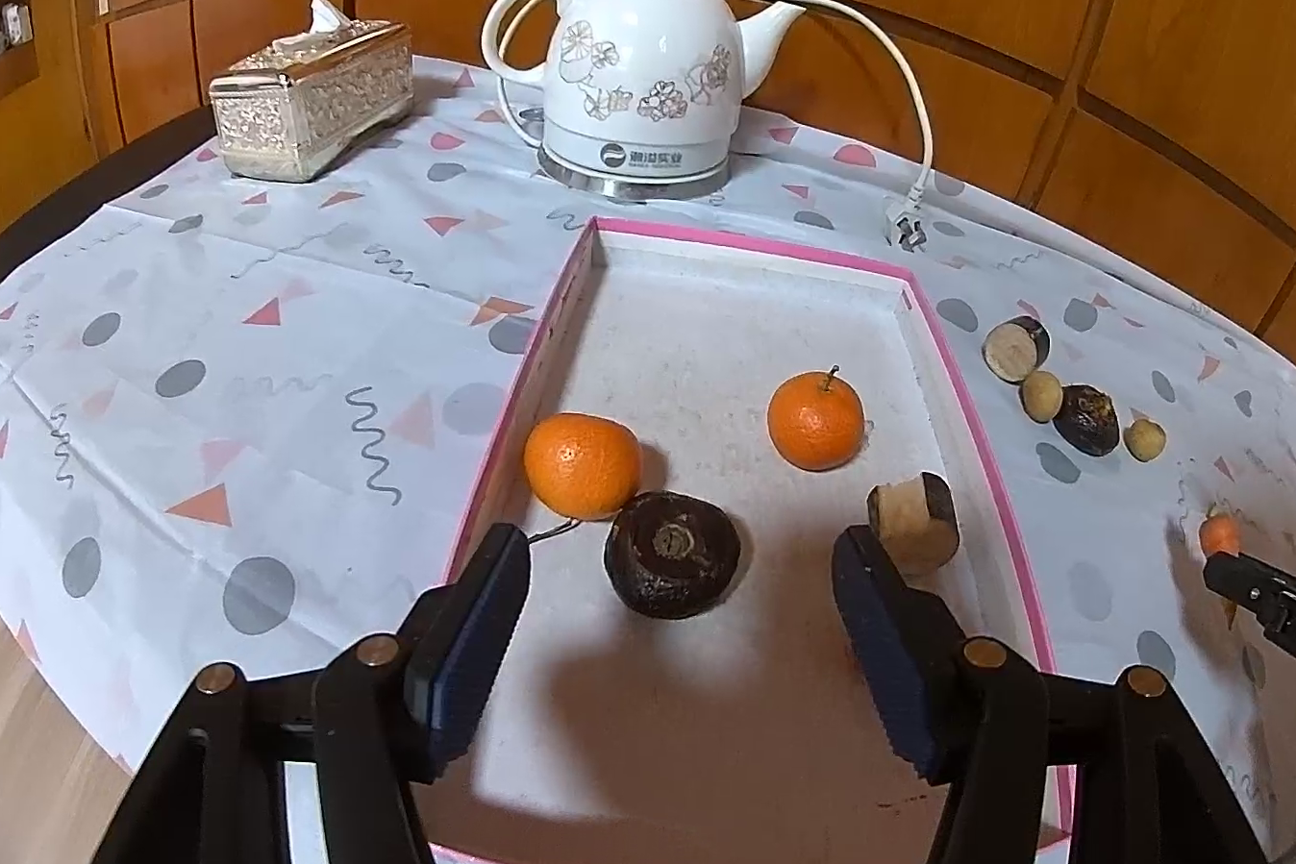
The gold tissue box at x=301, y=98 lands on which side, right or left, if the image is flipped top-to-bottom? Left
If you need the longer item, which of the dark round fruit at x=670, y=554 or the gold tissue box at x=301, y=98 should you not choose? The dark round fruit
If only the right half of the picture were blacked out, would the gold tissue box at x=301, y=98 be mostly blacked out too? No
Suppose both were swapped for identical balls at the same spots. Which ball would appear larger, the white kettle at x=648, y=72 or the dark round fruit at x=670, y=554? The dark round fruit
